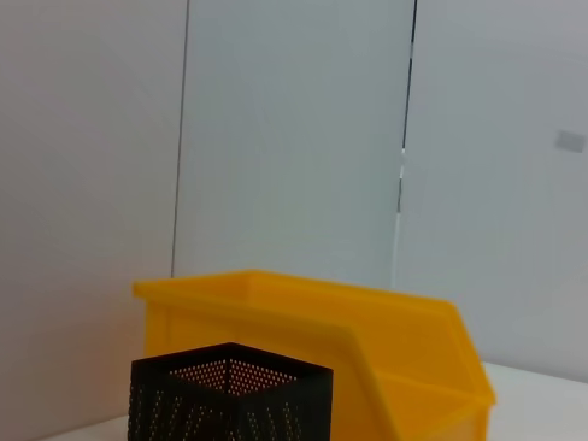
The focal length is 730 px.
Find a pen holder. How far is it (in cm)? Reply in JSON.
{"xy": [228, 427], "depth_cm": 31.0}
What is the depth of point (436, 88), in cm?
88.7
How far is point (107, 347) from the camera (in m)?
0.575
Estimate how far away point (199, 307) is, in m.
0.482
